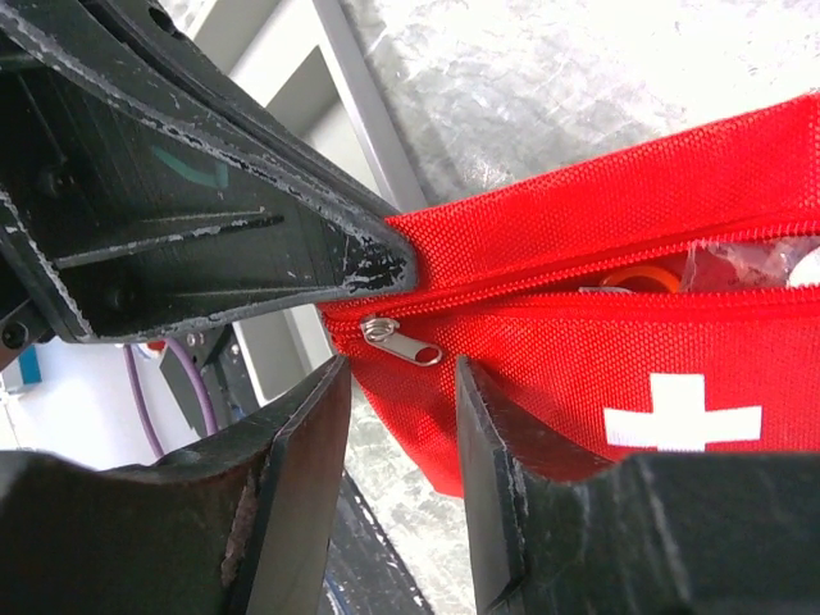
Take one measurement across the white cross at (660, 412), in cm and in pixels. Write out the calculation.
Real size ≈ 3.8 cm
Edges: (604, 412), (761, 412)
Size in pixels = 761 - 604 = 157 px
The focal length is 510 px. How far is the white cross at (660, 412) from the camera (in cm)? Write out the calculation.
Depth = focal length × real size / size in pixels = 510 × 3.8 / 157 = 12.3 cm
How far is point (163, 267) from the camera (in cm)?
12.6
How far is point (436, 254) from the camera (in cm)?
12.3
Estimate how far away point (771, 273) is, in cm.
12.1
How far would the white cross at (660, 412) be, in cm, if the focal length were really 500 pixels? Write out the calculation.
Depth = focal length × real size / size in pixels = 500 × 3.8 / 157 = 12.1 cm
